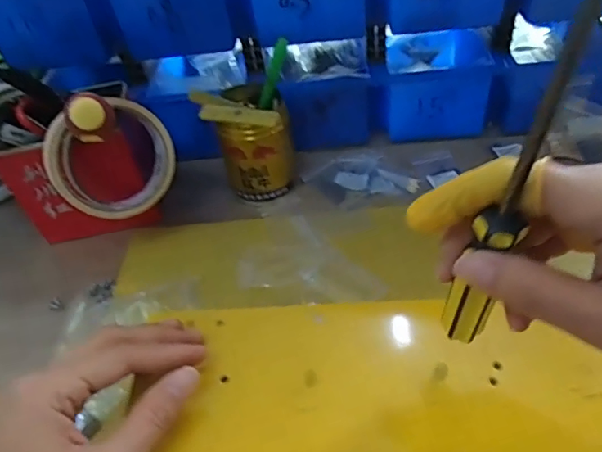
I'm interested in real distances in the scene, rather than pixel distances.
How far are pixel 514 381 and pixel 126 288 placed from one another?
29.0 cm

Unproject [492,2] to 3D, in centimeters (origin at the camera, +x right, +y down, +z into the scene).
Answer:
(15.9, -18.4, 40.3)

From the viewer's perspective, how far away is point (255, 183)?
0.43 meters

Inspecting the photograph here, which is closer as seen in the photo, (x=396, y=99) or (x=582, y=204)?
(x=582, y=204)

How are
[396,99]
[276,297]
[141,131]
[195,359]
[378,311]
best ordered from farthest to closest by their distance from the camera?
[396,99] > [141,131] > [276,297] > [378,311] > [195,359]

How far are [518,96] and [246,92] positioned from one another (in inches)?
10.10

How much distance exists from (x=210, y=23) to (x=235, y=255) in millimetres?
197

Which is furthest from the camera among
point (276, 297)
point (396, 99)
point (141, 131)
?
point (396, 99)

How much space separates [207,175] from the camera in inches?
19.18

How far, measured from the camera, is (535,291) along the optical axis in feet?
0.58

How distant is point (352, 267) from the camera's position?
0.38 metres

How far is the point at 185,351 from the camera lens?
0.26m

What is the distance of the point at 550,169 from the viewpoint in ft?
0.56

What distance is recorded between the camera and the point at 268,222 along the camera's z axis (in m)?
0.42

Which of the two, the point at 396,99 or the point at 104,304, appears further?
the point at 396,99

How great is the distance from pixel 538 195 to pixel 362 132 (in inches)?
13.28

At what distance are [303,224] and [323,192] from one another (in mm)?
49

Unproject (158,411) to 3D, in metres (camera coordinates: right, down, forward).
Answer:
(-0.067, 0.087, 0.233)

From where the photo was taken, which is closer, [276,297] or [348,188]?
[276,297]

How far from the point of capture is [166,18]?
414 mm

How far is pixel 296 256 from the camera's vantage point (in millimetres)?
395

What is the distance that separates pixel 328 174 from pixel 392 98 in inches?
3.74

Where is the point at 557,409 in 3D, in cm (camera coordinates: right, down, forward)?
(13.1, 9.3, 24.8)
